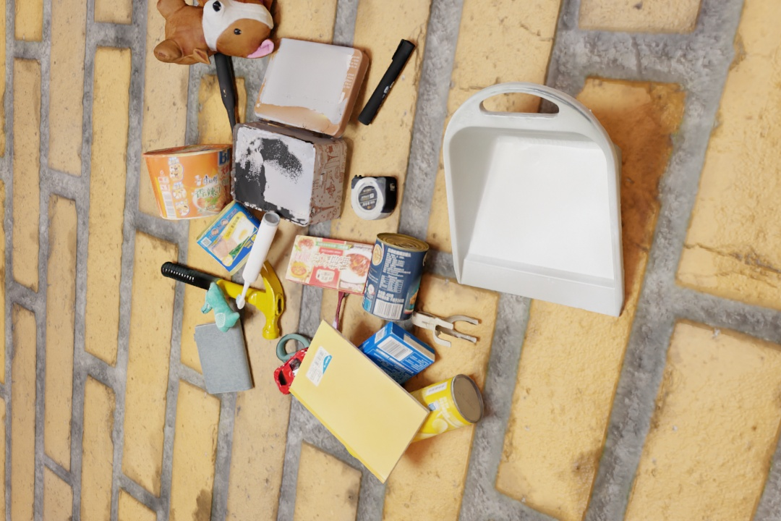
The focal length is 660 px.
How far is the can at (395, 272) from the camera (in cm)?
94.2
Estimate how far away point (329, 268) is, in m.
1.01
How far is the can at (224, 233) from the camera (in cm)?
110.2
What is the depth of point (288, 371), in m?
1.06
